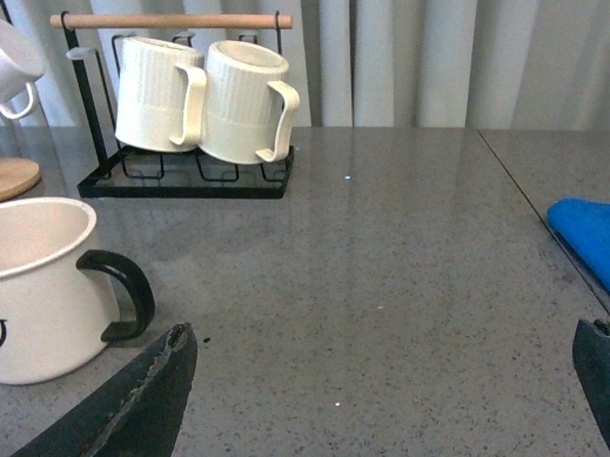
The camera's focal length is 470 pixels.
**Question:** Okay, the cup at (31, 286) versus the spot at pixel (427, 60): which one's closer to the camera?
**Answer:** the cup at (31, 286)

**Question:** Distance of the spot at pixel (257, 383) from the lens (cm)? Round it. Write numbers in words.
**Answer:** twenty-nine centimetres

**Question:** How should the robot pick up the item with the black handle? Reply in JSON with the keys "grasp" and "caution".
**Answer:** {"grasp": "close the gripper around the black handle or pinch the rim", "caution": "keep it upright and grip gently, as it may be breakable"}

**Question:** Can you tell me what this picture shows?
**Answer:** A speckled grey countertop with a white mug with a black handle at the left, cream mugs on a black rack with a wooden bar behind it, a blue cloth at the right, and dark gripper fingers at the bottom corners.

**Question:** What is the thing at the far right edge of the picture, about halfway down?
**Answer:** A blue cloth, partly in view

